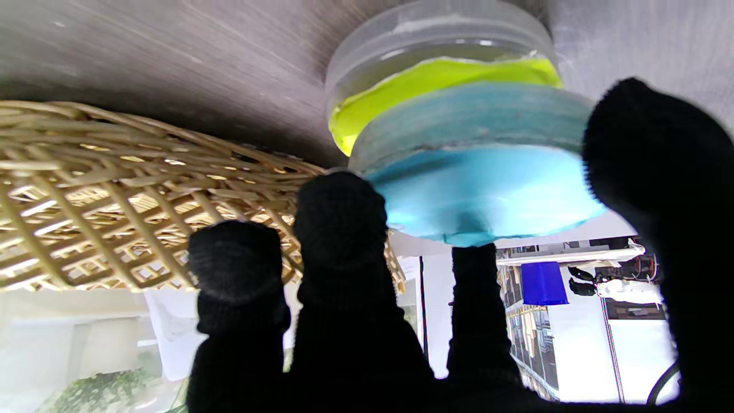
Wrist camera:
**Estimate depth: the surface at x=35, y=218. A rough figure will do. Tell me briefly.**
103 mm from the camera.

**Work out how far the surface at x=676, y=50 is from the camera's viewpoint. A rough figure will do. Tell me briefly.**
Roughly 117 mm.

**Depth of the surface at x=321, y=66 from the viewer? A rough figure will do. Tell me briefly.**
Somewhere near 117 mm.

